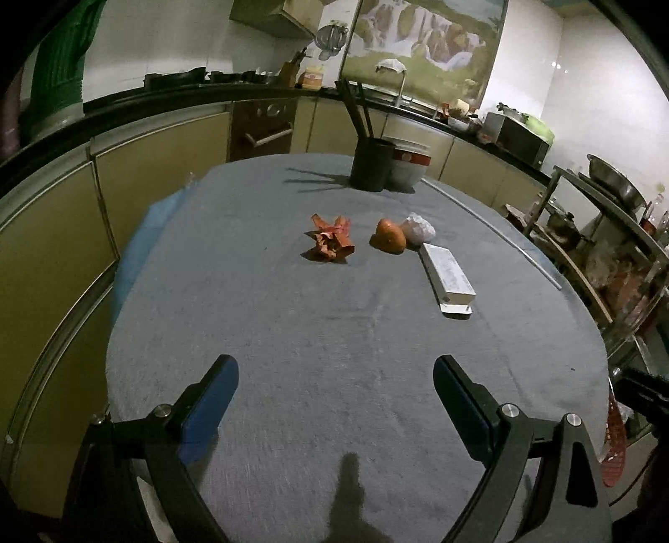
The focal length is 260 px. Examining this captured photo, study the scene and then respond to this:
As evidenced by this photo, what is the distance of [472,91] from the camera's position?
4.478 feet

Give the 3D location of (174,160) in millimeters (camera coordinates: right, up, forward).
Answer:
(-327, 259, 407)

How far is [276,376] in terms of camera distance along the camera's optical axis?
0.180 metres

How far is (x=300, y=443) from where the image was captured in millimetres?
146

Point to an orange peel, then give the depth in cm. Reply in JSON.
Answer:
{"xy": [390, 236], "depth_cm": 32.3}

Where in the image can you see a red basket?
(611, 439)

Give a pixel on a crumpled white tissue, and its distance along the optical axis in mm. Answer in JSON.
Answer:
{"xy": [418, 228], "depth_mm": 336}

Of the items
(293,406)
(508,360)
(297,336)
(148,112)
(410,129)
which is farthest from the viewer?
(410,129)

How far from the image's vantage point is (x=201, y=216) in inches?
11.98

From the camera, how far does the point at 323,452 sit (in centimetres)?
14.5

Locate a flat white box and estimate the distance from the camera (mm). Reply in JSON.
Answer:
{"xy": [448, 274], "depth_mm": 295}

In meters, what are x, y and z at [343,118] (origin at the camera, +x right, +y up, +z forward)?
(0.057, 0.976, 1.266)

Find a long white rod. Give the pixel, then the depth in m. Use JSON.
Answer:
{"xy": [493, 227], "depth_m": 0.514}

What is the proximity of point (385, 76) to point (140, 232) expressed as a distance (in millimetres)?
1943

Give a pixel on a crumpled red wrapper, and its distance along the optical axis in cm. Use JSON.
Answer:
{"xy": [331, 241], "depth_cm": 28.9}

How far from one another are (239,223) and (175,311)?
15.6 centimetres

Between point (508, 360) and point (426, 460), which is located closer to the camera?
point (426, 460)

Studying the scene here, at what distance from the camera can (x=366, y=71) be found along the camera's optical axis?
1.397m

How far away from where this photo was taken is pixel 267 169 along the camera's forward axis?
0.471 meters

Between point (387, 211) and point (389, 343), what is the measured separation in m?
0.271

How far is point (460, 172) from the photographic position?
4.395 feet

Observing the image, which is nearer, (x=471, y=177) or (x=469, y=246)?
(x=469, y=246)

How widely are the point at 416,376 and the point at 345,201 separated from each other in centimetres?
31.6
